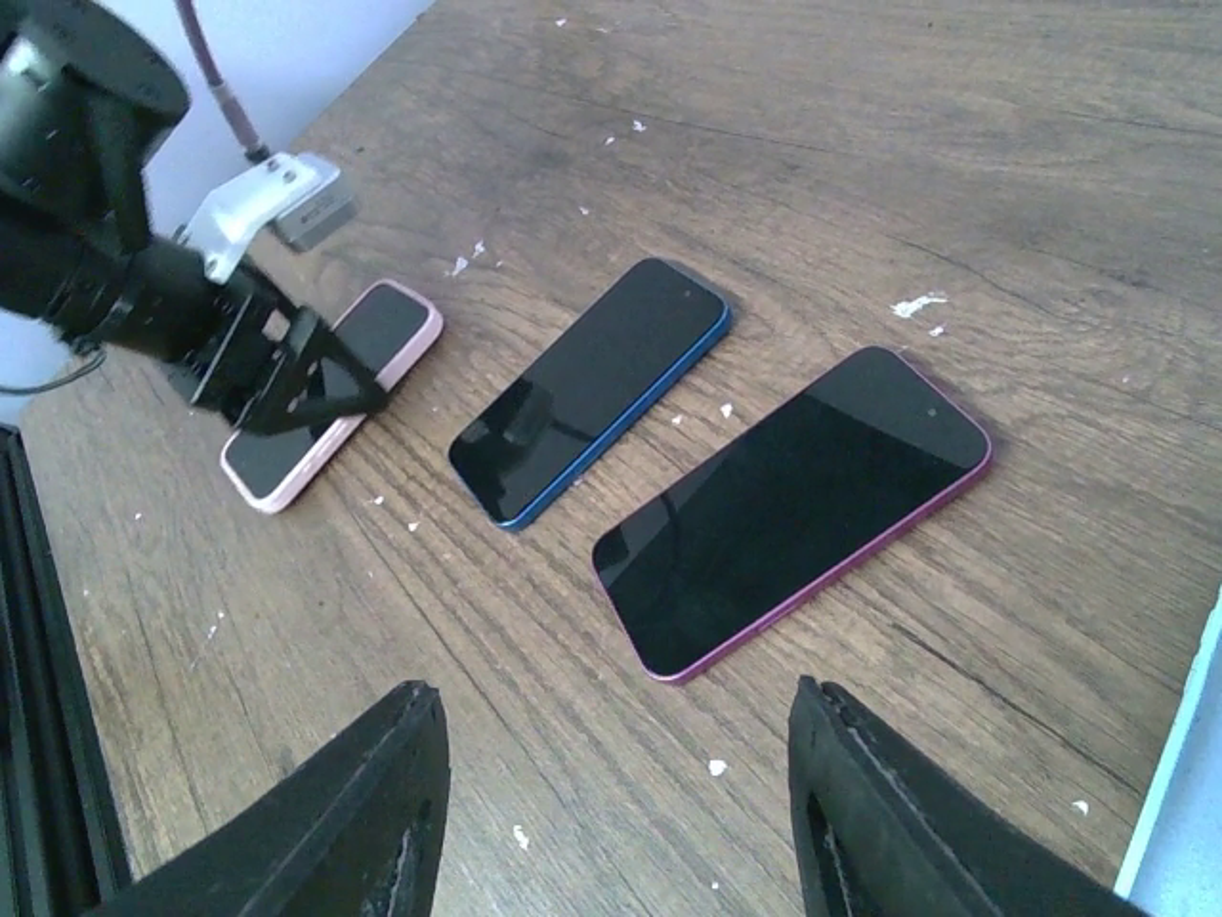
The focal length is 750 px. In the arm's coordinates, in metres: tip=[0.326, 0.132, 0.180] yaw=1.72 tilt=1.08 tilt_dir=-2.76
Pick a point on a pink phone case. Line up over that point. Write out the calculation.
Pink phone case: pixel (319, 453)
Going straight down, the gripper lands at: (838, 861)
Offset right in the picture ≈ -0.250 m
Offset up in the picture ≈ 0.211 m
Picture right, in the arm's axes = (cos(yaw), sin(yaw)) = (cos(1.72), sin(1.72)) = (-0.149, 0.989)
Picture up, in the arm's axes = (-sin(yaw), cos(yaw)) = (-0.989, -0.149)
Move = offset right * picture right + offset up * picture up = -0.250 * (-0.149, 0.989) + 0.211 * (-0.989, -0.149) = (-0.171, -0.279) m
Goal = tip + move = (0.326, 0.132) + (-0.171, -0.279) = (0.155, -0.147) m
Length of the move = sqrt((-0.171)^2 + (-0.279)^2) = 0.327 m
Lined up before moving (within 0.02 m)? 0.327 >= 0.02, so no
